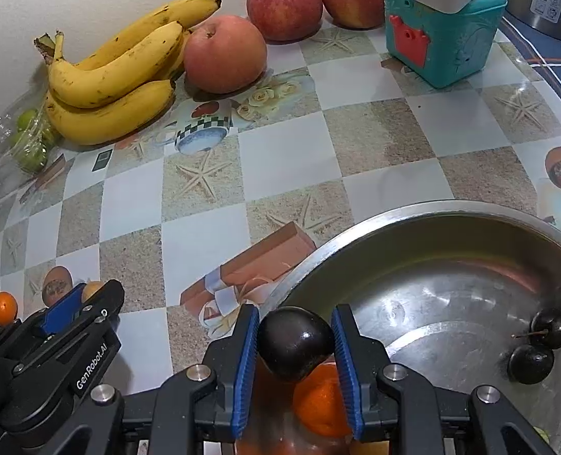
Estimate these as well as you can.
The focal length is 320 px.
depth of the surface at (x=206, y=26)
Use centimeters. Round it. Approximately 22 centimeters.
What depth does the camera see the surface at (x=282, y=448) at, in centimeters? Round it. The depth is 14 centimeters.
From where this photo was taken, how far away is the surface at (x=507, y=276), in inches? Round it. 6 inches.
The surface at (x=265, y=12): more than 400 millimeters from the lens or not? no
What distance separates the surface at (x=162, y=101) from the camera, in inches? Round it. Looks like 10 inches.
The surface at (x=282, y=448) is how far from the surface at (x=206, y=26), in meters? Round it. Straight line: 0.31 meters.
